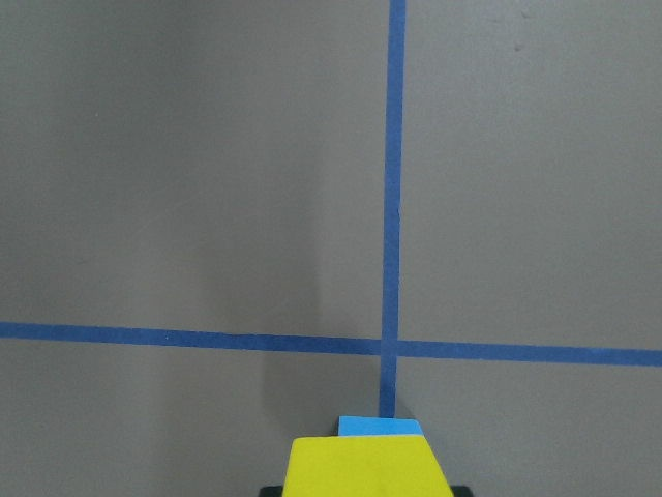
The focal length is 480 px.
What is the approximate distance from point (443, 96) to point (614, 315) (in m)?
0.168

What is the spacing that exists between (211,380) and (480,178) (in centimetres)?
20.6

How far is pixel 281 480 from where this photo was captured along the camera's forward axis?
29.5 centimetres

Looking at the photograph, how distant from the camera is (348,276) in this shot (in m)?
0.294

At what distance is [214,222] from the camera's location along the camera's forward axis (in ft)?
0.970

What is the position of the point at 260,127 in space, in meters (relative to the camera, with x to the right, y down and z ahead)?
(-0.044, -0.075, 0.295)

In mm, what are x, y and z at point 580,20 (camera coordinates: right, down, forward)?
(152, -140, 291)

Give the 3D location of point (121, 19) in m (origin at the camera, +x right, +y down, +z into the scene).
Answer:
(-0.130, -0.144, 0.297)

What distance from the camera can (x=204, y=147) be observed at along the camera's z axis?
0.971ft

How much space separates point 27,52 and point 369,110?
0.217m

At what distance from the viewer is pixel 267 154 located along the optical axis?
295 mm

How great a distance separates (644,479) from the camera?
0.950 ft

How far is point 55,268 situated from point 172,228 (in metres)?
0.077

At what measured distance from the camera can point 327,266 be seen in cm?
29.4

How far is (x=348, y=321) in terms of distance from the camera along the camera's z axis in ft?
0.964

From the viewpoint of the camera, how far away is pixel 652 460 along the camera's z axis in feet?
0.950

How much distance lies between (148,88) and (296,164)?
0.103 meters

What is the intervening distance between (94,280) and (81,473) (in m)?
0.121
